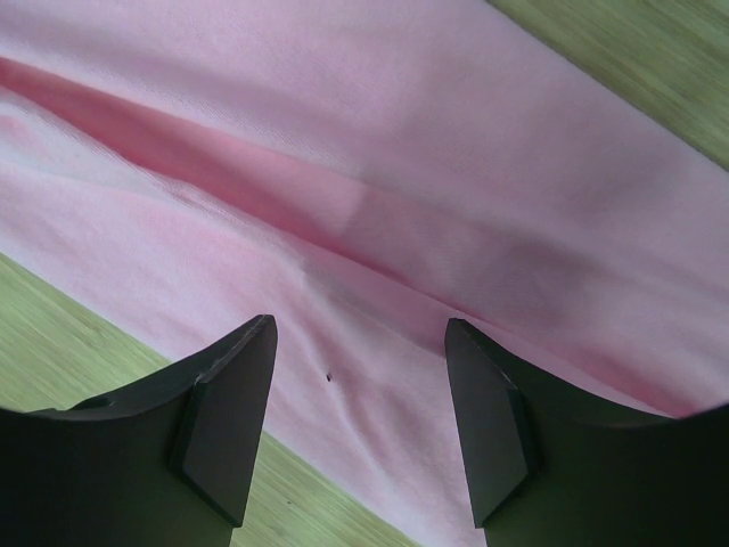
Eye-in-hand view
range to the surface at (341, 32) (inches):
5.7
estimated depth of the surface at (90, 339) (inches):
9.1
the surface at (613, 255) / the surface at (556, 253) distance (inches):
0.7
camera depth of the surface at (607, 374) (inches):
6.2
distance the surface at (341, 32) to the surface at (382, 316) (inches):
3.8
the surface at (613, 255)/the surface at (382, 316) farther from lens:
surface at (382, 316)
direct distance the surface at (90, 339)–the surface at (607, 374) (inches):
9.5
closer to viewer the surface at (686, 138) vs the surface at (556, 253):
surface at (686, 138)
